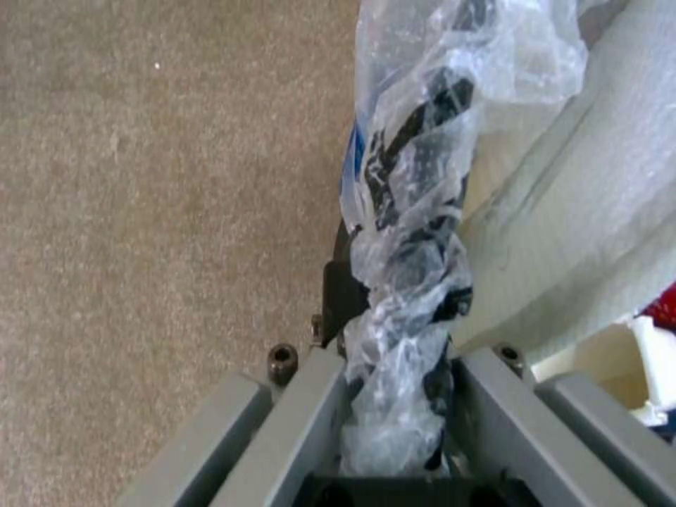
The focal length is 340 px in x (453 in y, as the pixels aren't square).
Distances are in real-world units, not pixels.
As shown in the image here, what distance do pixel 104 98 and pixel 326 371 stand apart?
0.320 m

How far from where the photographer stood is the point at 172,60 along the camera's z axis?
12.46 inches

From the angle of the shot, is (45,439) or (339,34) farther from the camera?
(339,34)

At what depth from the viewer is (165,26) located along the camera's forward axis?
0.320 m

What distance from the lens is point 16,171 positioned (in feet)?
0.935

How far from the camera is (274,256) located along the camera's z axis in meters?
0.309

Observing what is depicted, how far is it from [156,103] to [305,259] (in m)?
0.172

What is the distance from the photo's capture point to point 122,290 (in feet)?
0.937

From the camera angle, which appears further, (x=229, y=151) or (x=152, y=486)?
(x=229, y=151)

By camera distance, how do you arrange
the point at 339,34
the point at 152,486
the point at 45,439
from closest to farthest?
the point at 152,486 → the point at 45,439 → the point at 339,34

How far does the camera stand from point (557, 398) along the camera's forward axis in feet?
0.280

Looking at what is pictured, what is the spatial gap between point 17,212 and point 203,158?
15.3cm

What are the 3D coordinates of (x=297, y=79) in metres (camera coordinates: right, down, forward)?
(-0.038, -0.131, 0.337)

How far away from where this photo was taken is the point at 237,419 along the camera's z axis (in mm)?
82

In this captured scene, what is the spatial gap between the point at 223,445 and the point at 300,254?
0.782 feet

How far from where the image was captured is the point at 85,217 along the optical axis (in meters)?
0.288

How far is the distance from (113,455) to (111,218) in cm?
14.6

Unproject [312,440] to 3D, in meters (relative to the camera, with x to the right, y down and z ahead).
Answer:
(-0.006, 0.032, 0.079)

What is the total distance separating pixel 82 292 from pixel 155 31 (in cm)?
19.0

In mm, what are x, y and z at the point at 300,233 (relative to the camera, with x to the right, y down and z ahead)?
(-33, -16, 316)

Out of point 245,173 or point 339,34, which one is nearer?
point 245,173

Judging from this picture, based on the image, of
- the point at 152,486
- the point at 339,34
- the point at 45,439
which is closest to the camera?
the point at 152,486

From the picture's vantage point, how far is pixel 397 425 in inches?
3.51
